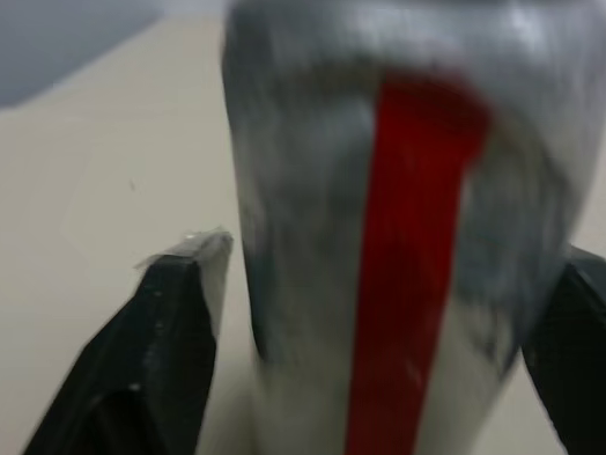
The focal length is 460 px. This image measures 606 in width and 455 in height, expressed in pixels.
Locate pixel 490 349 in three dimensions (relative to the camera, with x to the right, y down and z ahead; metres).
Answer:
(0.028, 0.018, 0.068)

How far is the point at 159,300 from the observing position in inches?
2.70

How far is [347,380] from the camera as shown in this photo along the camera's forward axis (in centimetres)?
6.6

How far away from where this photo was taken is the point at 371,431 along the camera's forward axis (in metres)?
0.069

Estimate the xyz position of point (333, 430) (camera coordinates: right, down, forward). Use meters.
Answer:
(0.005, 0.031, 0.071)

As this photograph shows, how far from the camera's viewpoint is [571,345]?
69mm

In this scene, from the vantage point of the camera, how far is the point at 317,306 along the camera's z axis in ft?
0.205

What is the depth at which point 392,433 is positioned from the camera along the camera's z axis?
2.71 inches

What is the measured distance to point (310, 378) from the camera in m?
0.068

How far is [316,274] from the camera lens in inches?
2.39

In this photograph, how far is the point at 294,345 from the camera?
2.65 inches

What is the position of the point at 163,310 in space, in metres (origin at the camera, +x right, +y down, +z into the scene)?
(-0.020, 0.012, 0.067)
